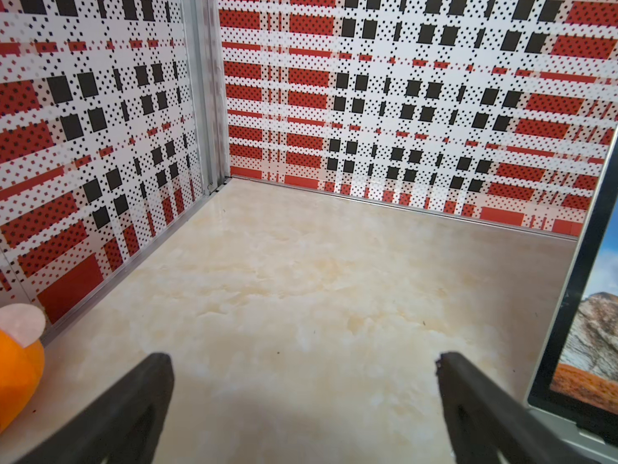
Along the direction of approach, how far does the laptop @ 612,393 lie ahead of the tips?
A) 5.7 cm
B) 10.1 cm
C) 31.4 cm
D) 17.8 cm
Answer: A) 5.7 cm
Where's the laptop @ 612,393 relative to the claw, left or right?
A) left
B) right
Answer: B) right
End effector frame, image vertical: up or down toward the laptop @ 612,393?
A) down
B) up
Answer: A) down
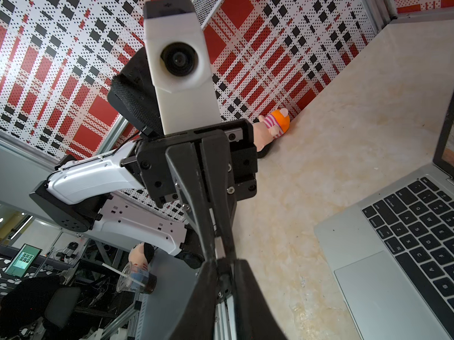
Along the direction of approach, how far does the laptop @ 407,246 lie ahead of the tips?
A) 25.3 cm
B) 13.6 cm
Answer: B) 13.6 cm
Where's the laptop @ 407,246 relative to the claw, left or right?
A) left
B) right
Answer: B) right
